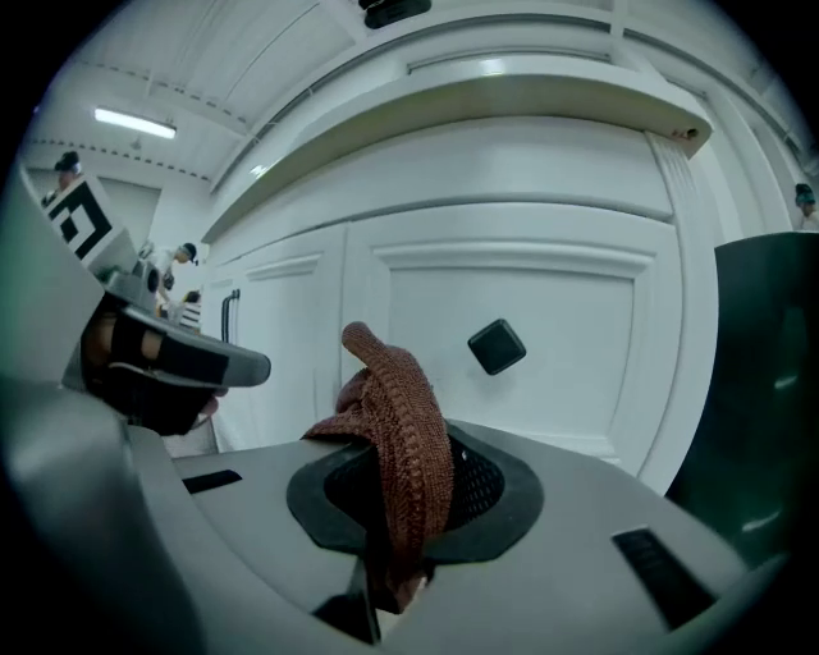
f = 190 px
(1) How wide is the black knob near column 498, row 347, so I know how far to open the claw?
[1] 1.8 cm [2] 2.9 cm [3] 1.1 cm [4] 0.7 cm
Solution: [2] 2.9 cm
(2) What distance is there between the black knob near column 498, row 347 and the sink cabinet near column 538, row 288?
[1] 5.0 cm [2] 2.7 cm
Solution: [1] 5.0 cm
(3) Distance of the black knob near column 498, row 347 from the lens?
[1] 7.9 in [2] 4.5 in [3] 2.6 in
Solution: [2] 4.5 in
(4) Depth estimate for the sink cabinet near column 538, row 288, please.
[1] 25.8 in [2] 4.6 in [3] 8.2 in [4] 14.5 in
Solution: [2] 4.6 in
